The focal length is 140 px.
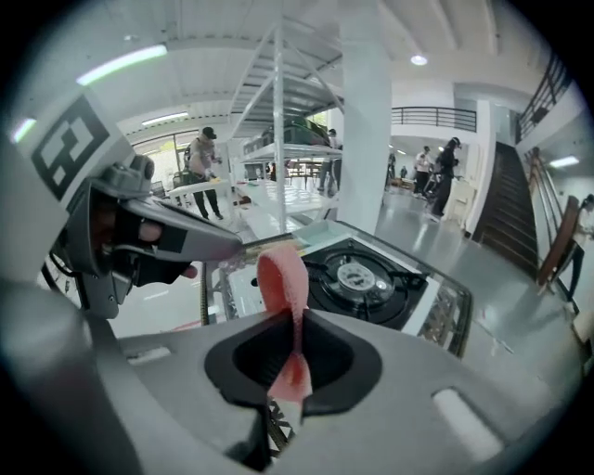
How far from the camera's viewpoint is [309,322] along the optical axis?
0.279ft

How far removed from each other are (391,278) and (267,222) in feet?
6.376

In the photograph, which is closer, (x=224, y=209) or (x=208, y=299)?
(x=208, y=299)

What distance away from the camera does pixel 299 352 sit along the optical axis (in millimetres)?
94

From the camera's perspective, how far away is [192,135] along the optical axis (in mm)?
3462

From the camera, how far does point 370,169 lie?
76.6 centimetres

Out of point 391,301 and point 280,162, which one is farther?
point 280,162

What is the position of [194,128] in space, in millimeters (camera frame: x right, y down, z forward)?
(-3518, -3796, 3320)

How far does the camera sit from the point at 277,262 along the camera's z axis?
101 millimetres

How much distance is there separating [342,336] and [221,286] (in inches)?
14.12

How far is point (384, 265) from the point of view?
252mm

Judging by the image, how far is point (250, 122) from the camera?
1.274 m

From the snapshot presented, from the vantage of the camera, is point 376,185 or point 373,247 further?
point 376,185

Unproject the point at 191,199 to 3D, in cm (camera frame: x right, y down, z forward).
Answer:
(-313.3, -119.4, 344.7)

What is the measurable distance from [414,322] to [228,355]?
230mm

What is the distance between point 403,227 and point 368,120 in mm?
1726

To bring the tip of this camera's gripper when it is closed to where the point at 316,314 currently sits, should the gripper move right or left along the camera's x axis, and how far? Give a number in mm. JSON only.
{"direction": "right", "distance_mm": 19}

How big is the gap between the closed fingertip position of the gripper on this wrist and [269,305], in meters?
0.018

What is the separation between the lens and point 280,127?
0.614m

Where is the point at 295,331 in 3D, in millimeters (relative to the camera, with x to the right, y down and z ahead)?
(-2, 67, 93)

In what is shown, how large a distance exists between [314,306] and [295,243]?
0.245m

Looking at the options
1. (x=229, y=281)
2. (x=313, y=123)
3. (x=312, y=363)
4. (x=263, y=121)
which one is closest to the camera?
(x=312, y=363)

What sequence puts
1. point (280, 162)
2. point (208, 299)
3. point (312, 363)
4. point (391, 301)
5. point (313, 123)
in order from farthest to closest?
point (313, 123) > point (280, 162) > point (208, 299) > point (391, 301) > point (312, 363)

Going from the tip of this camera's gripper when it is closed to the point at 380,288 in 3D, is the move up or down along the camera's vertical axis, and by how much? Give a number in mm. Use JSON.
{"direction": "down", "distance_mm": 28}

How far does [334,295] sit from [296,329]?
0.124m

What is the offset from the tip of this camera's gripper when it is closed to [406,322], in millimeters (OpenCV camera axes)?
(158, 62, 45)

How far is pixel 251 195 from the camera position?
1.481m
